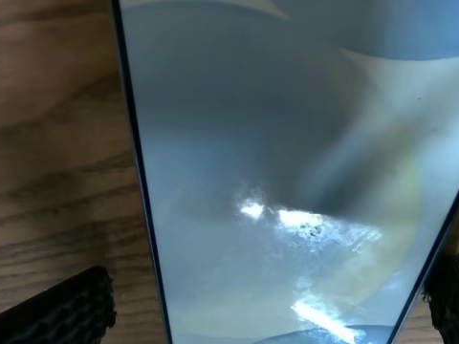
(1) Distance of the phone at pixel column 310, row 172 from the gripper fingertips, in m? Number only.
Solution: 0.045
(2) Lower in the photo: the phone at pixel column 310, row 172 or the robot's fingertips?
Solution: the robot's fingertips
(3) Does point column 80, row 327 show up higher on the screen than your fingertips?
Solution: no
